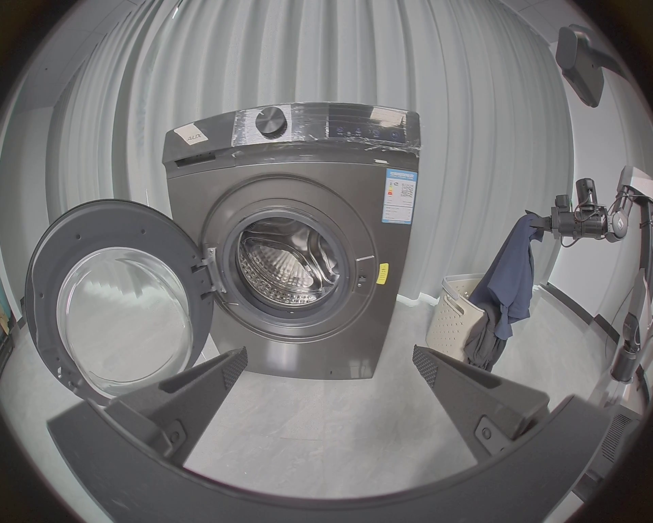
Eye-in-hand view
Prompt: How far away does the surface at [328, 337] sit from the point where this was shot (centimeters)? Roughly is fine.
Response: 50 cm

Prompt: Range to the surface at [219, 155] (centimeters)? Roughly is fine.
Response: 30 cm

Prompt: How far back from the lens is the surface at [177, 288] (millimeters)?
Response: 321 mm

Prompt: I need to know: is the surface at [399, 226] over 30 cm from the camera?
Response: yes

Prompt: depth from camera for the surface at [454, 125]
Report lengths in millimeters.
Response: 684 mm

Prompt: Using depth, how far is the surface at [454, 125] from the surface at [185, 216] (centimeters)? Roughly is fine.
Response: 129 cm

